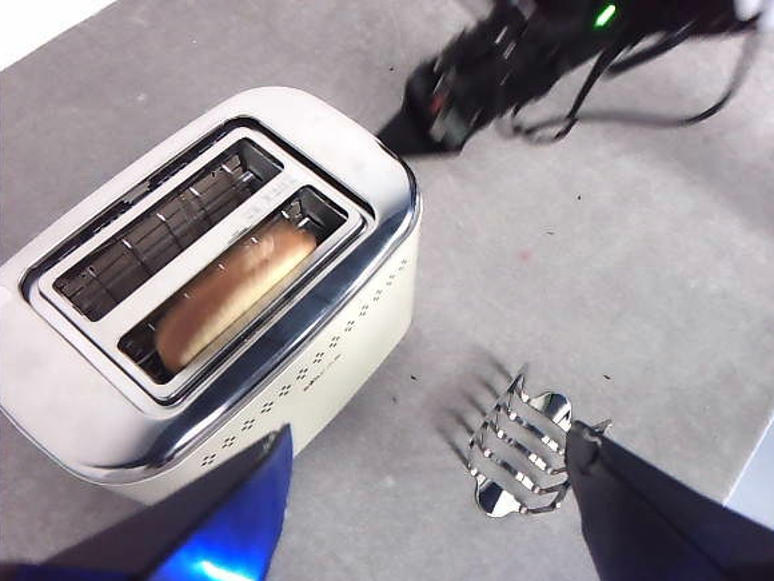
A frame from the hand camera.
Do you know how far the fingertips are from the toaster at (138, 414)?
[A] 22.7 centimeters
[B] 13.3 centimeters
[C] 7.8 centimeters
A
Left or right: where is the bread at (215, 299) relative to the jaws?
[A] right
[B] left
B
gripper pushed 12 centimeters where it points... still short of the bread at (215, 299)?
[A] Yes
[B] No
A
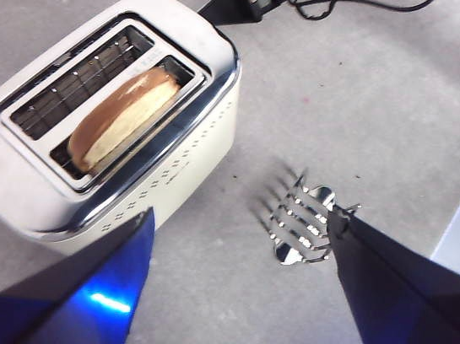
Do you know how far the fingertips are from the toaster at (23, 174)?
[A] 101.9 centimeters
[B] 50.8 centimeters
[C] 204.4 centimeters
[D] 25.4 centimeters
D
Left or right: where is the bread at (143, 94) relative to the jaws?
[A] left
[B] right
A
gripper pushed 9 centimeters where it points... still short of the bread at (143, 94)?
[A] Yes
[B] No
A
